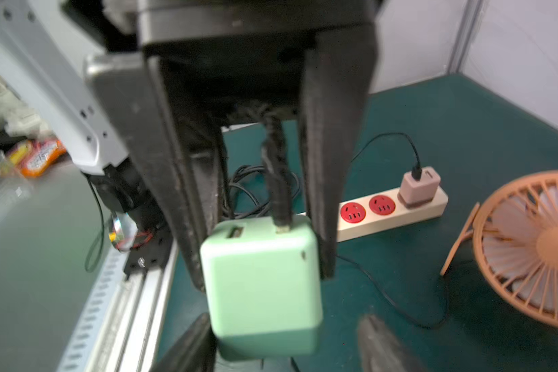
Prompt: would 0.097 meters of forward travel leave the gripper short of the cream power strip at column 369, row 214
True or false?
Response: True

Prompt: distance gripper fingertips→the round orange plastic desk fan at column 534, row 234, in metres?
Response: 0.283

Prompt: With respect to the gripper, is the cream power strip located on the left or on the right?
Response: right

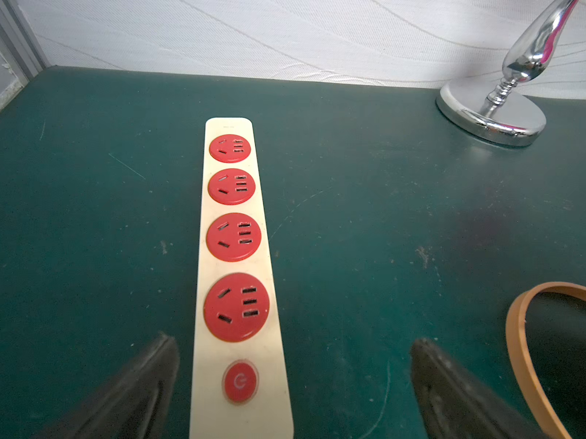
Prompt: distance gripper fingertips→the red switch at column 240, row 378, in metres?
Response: 0.038

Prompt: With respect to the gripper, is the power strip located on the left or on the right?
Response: left

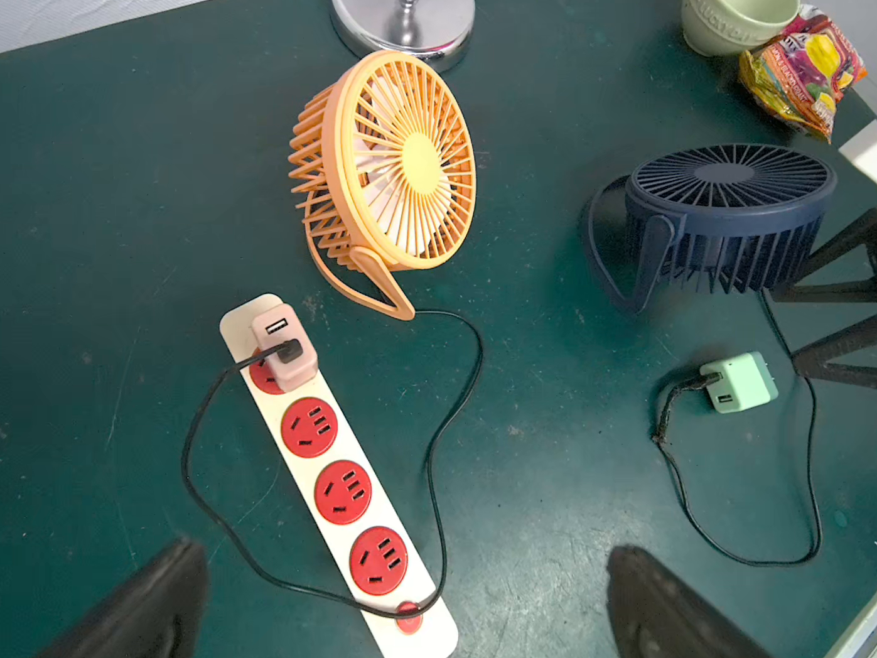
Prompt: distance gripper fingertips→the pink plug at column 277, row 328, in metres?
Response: 0.173

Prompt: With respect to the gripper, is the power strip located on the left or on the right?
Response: left

